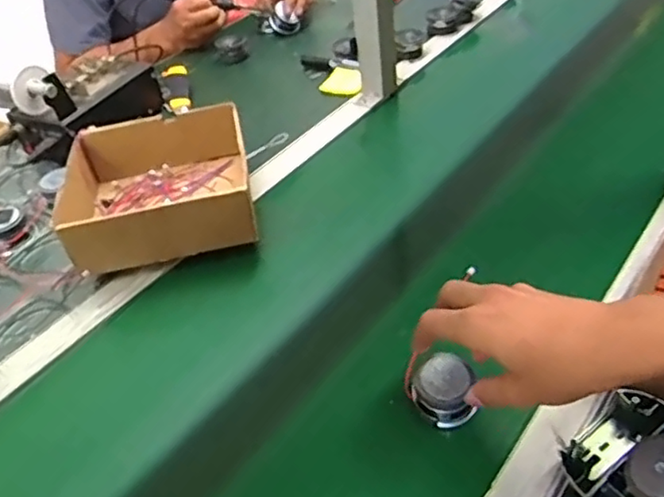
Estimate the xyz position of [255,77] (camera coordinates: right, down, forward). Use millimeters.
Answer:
(-125, -280, 1024)

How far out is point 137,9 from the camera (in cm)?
121.4

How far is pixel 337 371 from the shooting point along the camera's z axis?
2.230 feet

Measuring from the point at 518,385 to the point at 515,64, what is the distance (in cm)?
130.5

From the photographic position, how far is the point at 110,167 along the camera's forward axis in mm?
796

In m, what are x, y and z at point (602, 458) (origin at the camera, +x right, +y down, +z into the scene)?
(0.197, 0.153, 0.454)

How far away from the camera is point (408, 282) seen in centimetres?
91.8

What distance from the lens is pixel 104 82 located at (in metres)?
0.913

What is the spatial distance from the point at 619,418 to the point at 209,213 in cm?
41.9

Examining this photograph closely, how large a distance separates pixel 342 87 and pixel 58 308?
0.521 metres

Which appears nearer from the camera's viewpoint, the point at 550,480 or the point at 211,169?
the point at 550,480

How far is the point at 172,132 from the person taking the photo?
2.597 feet

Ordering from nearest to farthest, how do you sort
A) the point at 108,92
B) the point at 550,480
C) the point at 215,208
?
the point at 550,480
the point at 215,208
the point at 108,92

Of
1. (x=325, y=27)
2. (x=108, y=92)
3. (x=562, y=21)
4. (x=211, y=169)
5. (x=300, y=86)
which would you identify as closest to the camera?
(x=211, y=169)

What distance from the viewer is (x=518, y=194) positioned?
2.564 feet

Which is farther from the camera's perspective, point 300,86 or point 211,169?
point 300,86

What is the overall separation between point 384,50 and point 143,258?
438 millimetres

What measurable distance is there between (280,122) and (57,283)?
40.2cm

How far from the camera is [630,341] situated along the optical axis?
1.180 feet

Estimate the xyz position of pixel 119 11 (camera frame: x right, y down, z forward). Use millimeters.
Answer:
(-409, -456, 1208)

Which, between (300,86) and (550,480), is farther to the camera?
(300,86)

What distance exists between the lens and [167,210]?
0.638 metres

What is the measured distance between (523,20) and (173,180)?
1052 mm
